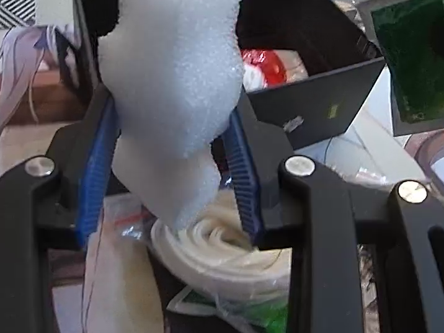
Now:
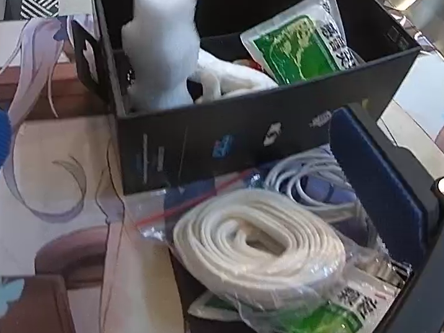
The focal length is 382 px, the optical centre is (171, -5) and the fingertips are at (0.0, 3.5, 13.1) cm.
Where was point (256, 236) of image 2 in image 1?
[231, 234]
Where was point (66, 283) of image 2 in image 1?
[49, 281]
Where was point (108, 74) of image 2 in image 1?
[89, 80]
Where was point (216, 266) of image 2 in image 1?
[193, 261]
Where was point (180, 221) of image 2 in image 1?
[158, 220]
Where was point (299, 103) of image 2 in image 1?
[272, 108]
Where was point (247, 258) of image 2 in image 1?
[222, 253]
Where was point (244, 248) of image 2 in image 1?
[219, 244]
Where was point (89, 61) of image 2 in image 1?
[71, 68]
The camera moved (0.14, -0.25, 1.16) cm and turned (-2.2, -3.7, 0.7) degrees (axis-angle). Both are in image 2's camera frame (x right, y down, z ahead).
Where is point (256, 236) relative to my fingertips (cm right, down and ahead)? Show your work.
Match in image 1: (231, 234)
Lens distortion: too large to triangulate
Depth by eye ≈ 14.8 cm
Right of the camera ≈ 4.0 cm
Down from the camera ≈ 11.2 cm
Offset = (right, down, depth) - fingertips = (4.0, 11.2, 14.8) - (0.0, 3.5, 13.1) = (4.0, 7.7, 1.7) cm
Would the fingertips close on that exact spot? no
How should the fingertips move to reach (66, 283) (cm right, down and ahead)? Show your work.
Match in image 1: (49, 281)
Lens distortion: large, but it mostly cancels out here
Without the rotation = (49, 281) rotated by (2.2, 3.7, -0.7) degrees = (82, 255)
Disparity in y = 255 - 283 = -28 px
Pixels from centre = 255 - (-5) = 260 px
Depth = (focal length * move down - pixels from centre * move ahead) / disparity = (382 * (-0.25) - 260 * 1.16) / (-28) = (-95.5 - 301.6) / (-28) = -397.1 / (-28) = 14.2 cm
Right of the camera ≈ -5.2 cm
Down from the camera ≈ 14.1 cm
Offset = (right, down, depth) - fingertips = (-5.2, 14.1, 14.2) - (0.0, 3.5, 13.1) = (-5.2, 10.6, 1.1) cm
Would the fingertips close on that exact spot? no
